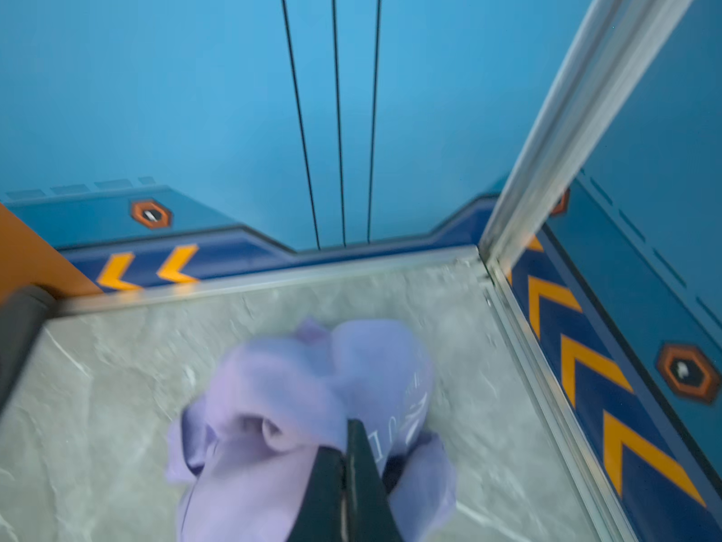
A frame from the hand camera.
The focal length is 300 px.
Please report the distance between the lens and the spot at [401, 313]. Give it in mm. Close to 400 millimetres.
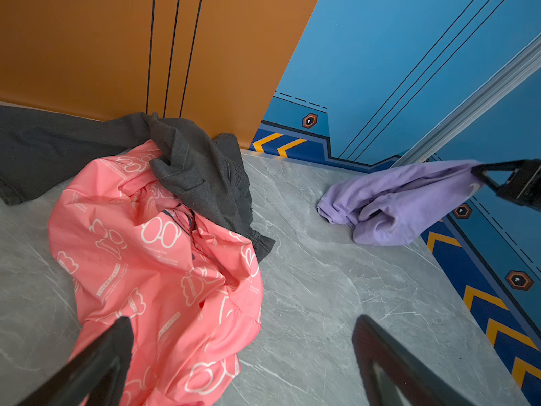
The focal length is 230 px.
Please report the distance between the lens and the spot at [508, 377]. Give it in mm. Close to 584 millimetres.
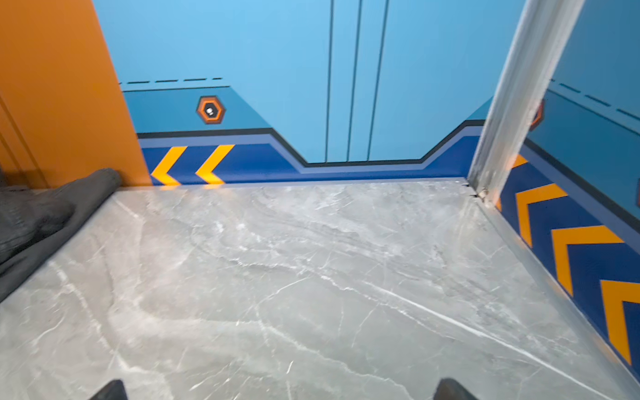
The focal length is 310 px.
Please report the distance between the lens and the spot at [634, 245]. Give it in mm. Close to 355 millimetres.
